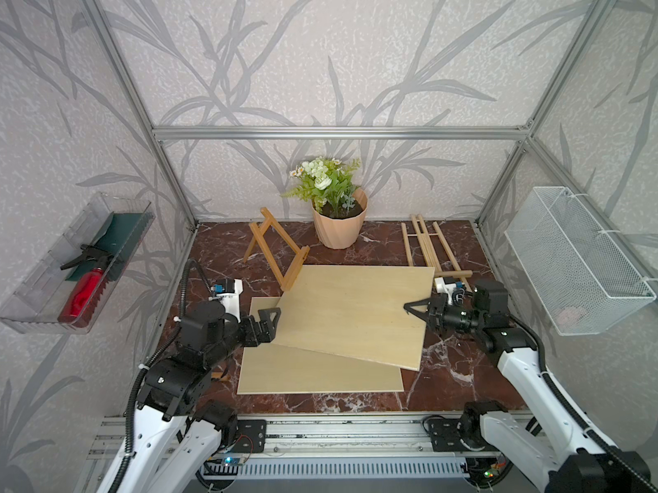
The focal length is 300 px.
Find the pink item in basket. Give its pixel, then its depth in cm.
(566, 315), 72.7 cm
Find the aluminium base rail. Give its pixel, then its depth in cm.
(393, 448), 73.7 cm
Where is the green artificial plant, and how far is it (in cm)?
(326, 182), 92.2 cm
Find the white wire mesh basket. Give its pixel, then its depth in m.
(593, 289), 0.616 m
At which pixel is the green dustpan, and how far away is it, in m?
(125, 235), 0.694 m
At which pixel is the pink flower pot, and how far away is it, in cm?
(339, 226), 101.3 cm
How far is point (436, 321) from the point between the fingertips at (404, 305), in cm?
9.5
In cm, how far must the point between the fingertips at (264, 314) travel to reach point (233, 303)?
10.9
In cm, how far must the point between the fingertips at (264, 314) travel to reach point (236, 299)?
11.0
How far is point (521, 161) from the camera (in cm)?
101.6
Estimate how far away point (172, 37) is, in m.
0.78
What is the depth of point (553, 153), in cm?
89.1
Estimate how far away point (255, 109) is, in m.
0.92
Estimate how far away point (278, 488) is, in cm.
69.6
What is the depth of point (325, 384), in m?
0.83
